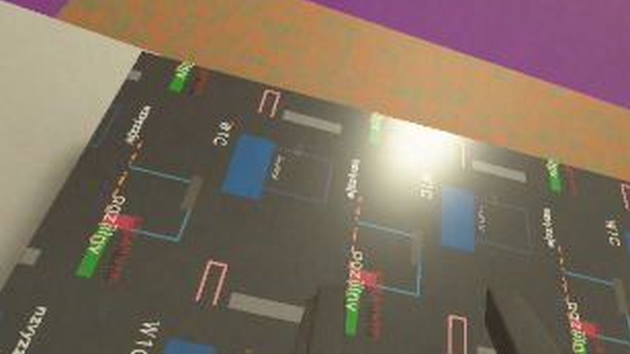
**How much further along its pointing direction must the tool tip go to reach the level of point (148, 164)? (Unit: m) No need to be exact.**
0.07

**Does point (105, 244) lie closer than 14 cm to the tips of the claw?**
yep

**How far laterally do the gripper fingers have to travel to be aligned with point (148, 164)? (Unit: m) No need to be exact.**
left by 0.08

